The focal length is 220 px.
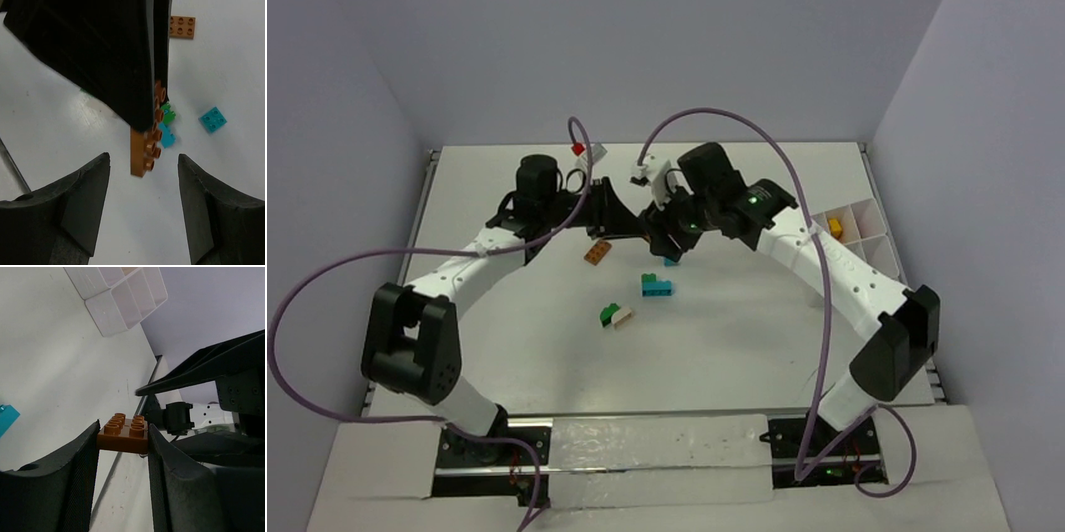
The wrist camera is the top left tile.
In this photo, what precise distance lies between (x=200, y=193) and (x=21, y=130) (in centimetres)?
38.6

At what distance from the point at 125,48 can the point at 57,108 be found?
12.22 inches

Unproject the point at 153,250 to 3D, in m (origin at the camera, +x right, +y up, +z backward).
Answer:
(0.037, -0.208, -0.380)

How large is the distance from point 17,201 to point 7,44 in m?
0.400

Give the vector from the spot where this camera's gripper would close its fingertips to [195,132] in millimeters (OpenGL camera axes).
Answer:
(99, 18, -210)

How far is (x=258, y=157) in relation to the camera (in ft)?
1.141

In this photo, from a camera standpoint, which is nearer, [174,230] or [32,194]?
[32,194]

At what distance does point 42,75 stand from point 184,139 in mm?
267

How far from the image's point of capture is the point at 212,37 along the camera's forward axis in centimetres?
34.7

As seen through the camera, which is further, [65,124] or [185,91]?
[65,124]

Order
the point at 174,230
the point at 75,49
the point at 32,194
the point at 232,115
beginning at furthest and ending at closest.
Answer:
1. the point at 174,230
2. the point at 232,115
3. the point at 75,49
4. the point at 32,194

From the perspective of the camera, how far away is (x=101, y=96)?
0.122 m

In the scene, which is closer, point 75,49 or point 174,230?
point 75,49

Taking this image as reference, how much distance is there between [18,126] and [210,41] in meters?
0.361

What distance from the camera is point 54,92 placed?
38.6cm

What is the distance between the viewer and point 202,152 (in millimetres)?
359

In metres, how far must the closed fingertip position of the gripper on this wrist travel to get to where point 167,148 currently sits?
0.224

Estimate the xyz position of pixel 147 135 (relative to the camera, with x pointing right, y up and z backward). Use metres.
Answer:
(0.010, -0.002, -0.143)

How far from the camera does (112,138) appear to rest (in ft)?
1.238

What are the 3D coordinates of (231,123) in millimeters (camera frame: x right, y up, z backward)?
(166, 15, -350)

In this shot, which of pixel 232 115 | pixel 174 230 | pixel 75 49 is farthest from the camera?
pixel 174 230

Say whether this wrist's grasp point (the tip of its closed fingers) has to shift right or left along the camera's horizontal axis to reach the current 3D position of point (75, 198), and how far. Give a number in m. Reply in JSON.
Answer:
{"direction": "left", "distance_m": 0.030}

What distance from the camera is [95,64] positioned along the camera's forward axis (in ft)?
0.365

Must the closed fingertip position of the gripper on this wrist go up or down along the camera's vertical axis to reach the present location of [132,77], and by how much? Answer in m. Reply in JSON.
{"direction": "up", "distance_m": 0.046}

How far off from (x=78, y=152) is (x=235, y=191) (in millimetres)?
332

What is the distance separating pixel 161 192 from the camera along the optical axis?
372mm

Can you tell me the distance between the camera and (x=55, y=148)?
391 mm
